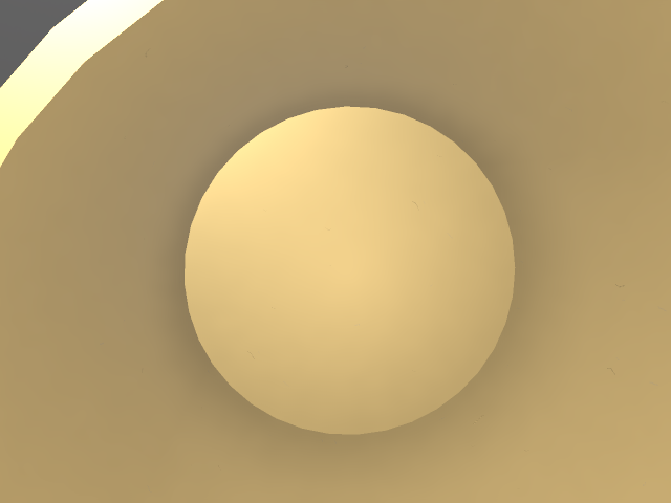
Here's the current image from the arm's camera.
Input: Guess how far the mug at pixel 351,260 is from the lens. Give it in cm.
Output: 14.3 centimeters.
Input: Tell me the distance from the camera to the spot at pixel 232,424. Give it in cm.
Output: 12.6 centimeters.
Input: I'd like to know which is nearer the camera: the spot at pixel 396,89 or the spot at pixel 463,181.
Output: The spot at pixel 396,89.
